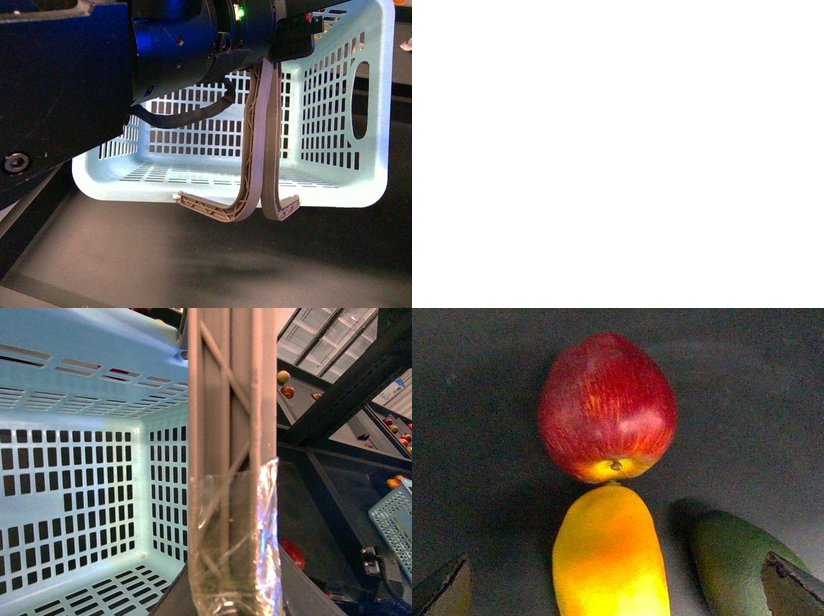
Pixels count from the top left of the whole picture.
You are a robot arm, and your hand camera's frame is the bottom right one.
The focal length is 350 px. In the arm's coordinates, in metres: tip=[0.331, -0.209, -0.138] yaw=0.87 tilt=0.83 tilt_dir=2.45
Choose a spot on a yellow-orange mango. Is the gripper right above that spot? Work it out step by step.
Yellow-orange mango: pixel (611, 594)
Where the gripper would land: (597, 573)
Error right in the picture ≈ 0.007 m
Error up in the picture ≈ -0.010 m
Picture right, in the arm's axes = (cos(yaw), sin(yaw)) = (cos(0.87), sin(0.87)) = (0.645, 0.764)
Picture up, in the arm's axes = (-sin(yaw), cos(yaw)) = (-0.764, 0.645)
Move = error right * picture right + error up * picture up = 0.007 * (0.645, 0.764) + (-0.010) * (-0.764, 0.645) = (0.012, -0.001) m
New position = tip + move = (0.331, -0.209) + (0.012, -0.001) = (0.343, -0.210) m
Length of the move = sqrt(0.012^2 + (-0.001)^2) = 0.012 m
Lined up (within 0.02 m)? 0.012 < 0.02, so yes
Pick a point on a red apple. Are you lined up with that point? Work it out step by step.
Red apple: pixel (606, 408)
Where the gripper would land: (597, 573)
Error right in the picture ≈ 0.004 m
Error up in the picture ≈ 0.076 m
Picture right, in the arm's axes = (cos(yaw), sin(yaw)) = (cos(0.87), sin(0.87)) = (0.645, 0.764)
Picture up, in the arm's axes = (-sin(yaw), cos(yaw)) = (-0.764, 0.645)
Move = error right * picture right + error up * picture up = 0.004 * (0.645, 0.764) + 0.076 * (-0.764, 0.645) = (-0.055, 0.052) m
New position = tip + move = (0.331, -0.209) + (-0.055, 0.052) = (0.276, -0.157) m
Length of the move = sqrt((-0.055)^2 + 0.052^2) = 0.076 m
Lined up (within 0.02 m)? 0.076 >= 0.02, so no
